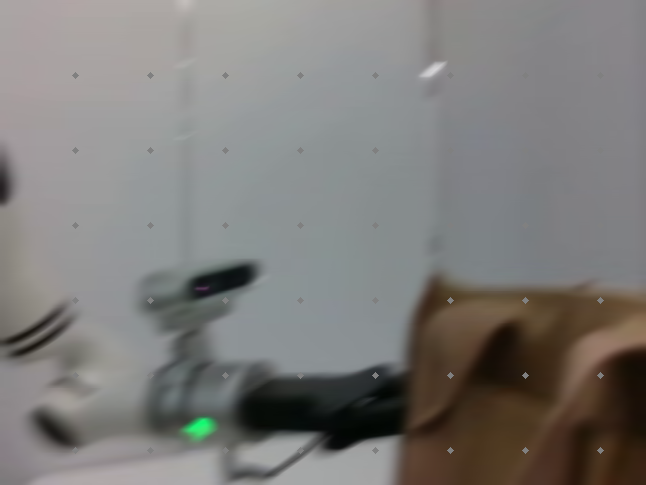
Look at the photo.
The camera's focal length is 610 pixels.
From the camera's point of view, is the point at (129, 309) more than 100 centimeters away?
No.

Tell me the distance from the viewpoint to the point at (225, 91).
Approximately 86.3 centimeters.

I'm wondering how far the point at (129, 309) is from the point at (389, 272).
Approximately 38.4 centimeters.

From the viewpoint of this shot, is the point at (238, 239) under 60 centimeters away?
No.

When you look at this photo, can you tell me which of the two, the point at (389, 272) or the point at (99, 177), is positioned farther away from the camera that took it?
The point at (389, 272).

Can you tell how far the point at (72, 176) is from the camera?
Approximately 79.2 centimeters.

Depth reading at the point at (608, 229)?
Approximately 73.5 centimeters.

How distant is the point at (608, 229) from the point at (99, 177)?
Approximately 64.0 centimeters.

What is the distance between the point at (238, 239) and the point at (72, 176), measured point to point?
Approximately 23.0 centimeters.

